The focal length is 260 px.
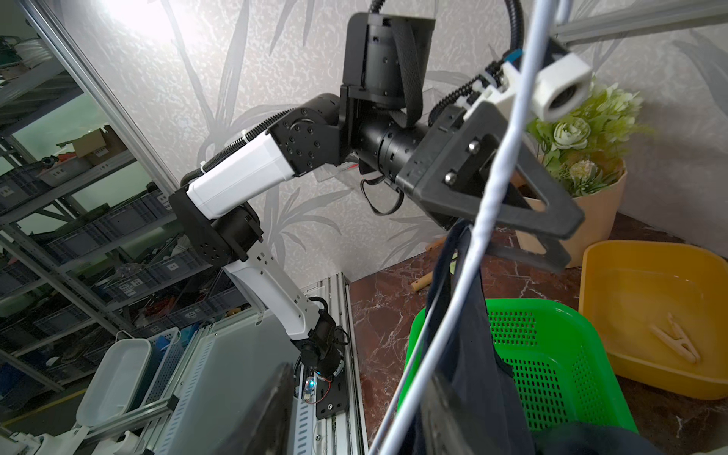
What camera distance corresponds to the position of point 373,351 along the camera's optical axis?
1.929 ft

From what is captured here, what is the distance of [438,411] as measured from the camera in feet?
0.241

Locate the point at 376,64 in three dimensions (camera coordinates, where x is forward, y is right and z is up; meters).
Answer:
(0.213, 0.018, 0.128)

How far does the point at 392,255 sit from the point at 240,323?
1.822 ft

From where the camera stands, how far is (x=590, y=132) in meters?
0.453

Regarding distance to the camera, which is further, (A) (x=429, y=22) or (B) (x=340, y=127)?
(B) (x=340, y=127)

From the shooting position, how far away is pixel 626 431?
26.9 centimetres

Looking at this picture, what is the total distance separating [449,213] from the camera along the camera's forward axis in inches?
6.23

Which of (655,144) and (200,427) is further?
(200,427)

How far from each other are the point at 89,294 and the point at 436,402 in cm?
303.6

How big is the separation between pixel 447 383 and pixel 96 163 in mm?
2388

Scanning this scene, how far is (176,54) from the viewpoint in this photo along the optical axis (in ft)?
1.855

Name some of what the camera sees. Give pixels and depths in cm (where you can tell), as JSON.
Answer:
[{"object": "yellow tub", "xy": [638, 300], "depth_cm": 45.1}, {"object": "white hanger", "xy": [506, 157]}]

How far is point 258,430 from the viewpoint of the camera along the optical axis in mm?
65

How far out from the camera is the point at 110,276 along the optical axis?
213.8 centimetres

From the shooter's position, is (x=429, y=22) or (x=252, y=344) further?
(x=252, y=344)

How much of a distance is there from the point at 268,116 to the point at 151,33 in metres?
0.268

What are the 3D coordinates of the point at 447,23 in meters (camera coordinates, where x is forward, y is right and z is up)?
(0.597, 0.215, 0.448)
